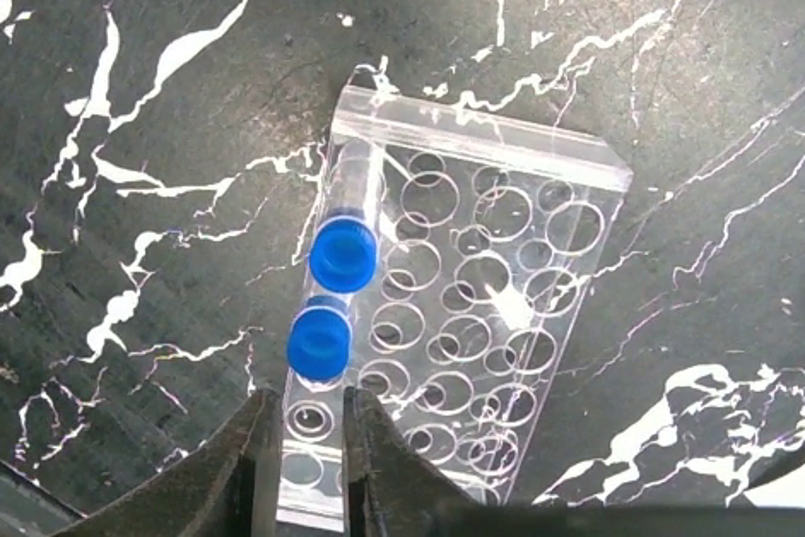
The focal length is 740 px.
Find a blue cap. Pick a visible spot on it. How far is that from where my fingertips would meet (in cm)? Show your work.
Where the fingertips would meet: at (307, 403), depth ≈ 14.9 cm
Blue cap: at (342, 252), depth ≈ 14.0 cm
Forward = object depth - fingertip depth = 14.0 - 14.9 = -0.9 cm
Right of the fingertips ≈ 0.7 cm
Down from the fingertips ≈ -3.0 cm
Straight-line distance = √(forward² + right² + down²) = √((-0.9)² + 0.7² + (-3.0)²) = 3.2 cm
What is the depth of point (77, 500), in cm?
29.1
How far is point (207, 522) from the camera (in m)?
0.08
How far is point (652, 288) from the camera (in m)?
0.23
